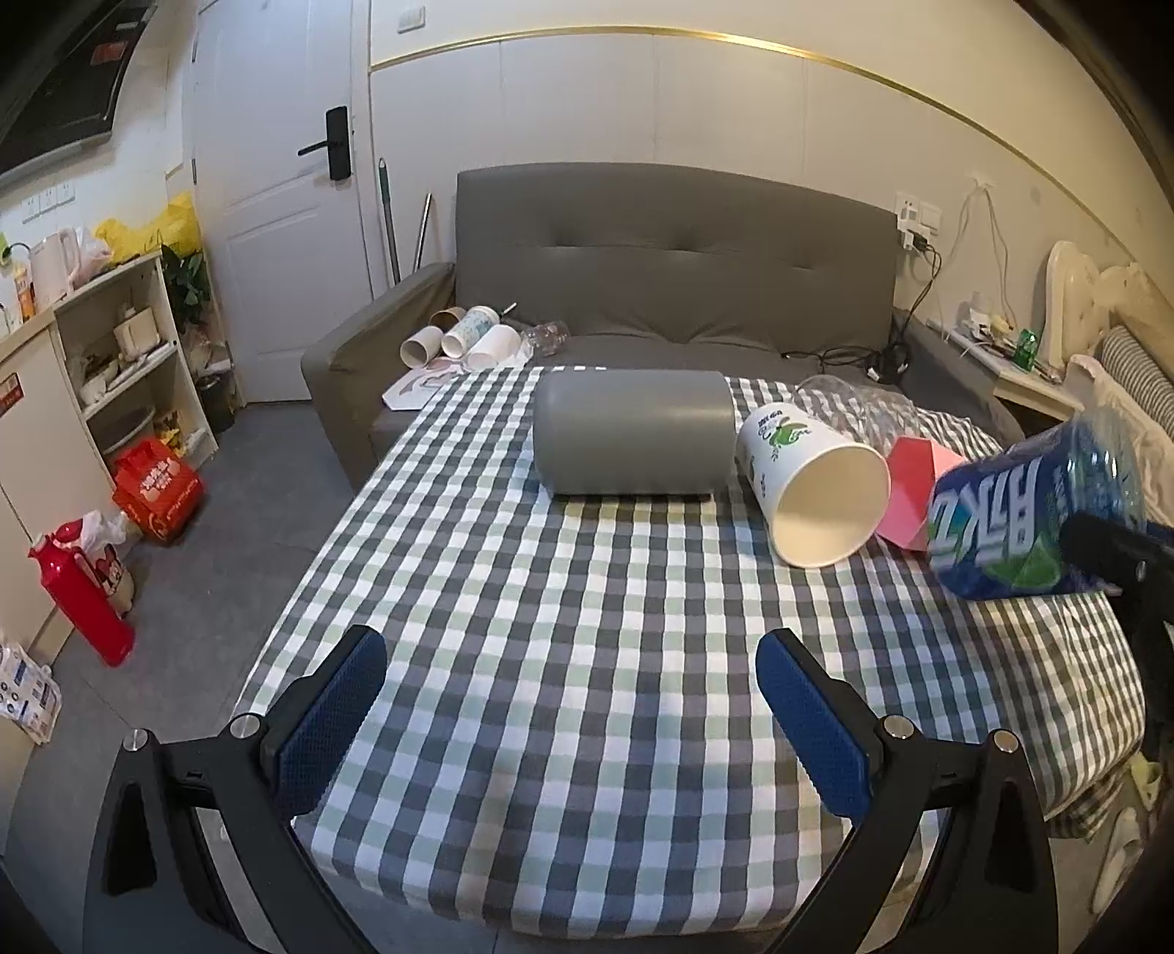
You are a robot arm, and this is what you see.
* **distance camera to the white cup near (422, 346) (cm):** 91
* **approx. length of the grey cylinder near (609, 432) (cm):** 10
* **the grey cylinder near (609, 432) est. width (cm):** 7
